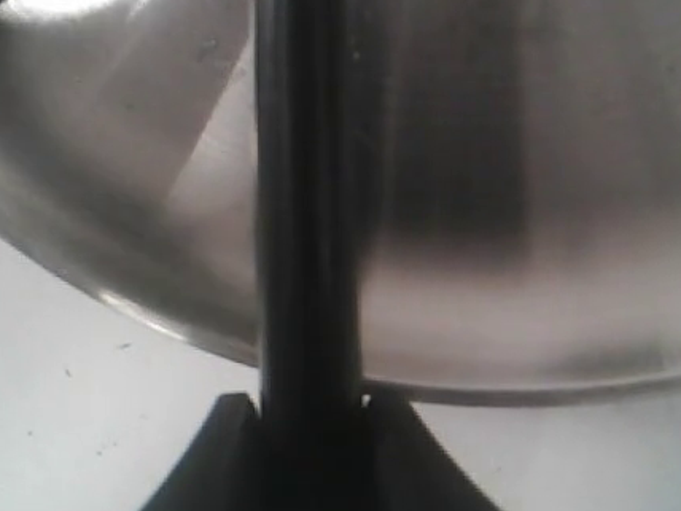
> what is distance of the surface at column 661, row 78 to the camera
Roughly 5.2 in.
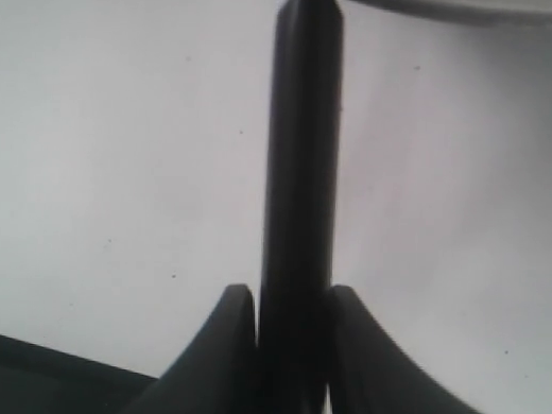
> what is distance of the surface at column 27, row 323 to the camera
Roughly 7.3 in.
